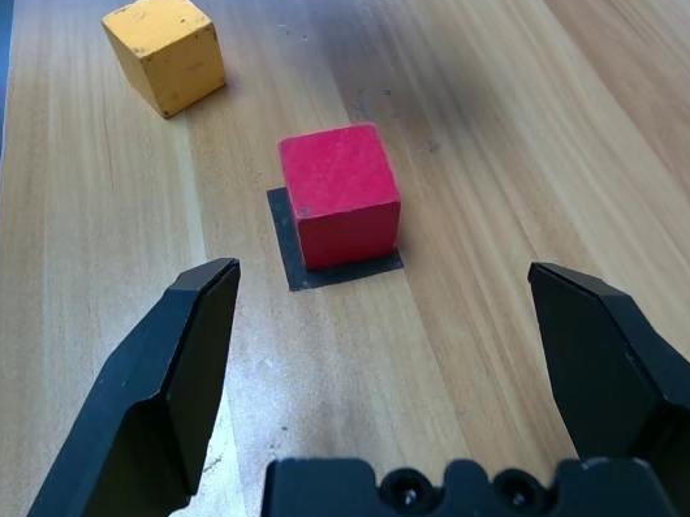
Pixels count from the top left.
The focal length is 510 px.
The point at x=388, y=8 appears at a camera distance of 30.1 centimeters.
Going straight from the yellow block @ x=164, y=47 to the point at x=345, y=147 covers 10.2 centimeters.
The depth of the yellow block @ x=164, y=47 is 23.0 centimeters.
